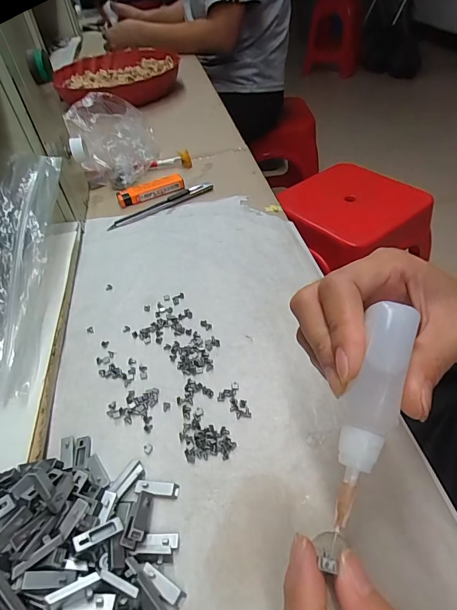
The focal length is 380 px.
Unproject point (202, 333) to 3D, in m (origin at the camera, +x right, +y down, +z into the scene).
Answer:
(-0.021, 0.022, 0.305)

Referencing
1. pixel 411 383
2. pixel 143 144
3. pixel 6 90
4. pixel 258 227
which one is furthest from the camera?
pixel 143 144

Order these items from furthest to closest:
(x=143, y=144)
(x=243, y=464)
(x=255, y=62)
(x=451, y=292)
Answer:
(x=255, y=62) → (x=143, y=144) → (x=243, y=464) → (x=451, y=292)

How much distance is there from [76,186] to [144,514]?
38.6 cm

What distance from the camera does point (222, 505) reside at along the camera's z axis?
0.21 meters

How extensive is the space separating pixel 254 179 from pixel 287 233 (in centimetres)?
13.7

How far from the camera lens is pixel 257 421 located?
249 millimetres

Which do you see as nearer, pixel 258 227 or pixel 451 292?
pixel 451 292

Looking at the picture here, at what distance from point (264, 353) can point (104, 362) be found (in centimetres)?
12.2

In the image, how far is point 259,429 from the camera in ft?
0.80

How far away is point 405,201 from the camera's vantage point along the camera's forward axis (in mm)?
854

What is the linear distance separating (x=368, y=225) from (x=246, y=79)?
559mm

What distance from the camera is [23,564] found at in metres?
0.18

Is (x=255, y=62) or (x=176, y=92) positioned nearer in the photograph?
(x=176, y=92)

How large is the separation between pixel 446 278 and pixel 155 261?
0.858ft

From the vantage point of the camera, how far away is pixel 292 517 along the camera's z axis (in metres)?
0.21

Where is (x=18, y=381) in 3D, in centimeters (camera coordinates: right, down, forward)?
(-13.9, 5.0, 25.3)

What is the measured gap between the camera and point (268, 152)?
120.6 centimetres

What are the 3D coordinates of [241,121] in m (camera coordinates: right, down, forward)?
(0.039, -0.529, 1.109)

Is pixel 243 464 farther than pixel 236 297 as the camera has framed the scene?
No

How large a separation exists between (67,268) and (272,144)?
1.02m

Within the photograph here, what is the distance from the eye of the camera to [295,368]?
0.28 m

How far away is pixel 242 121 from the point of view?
1106 mm
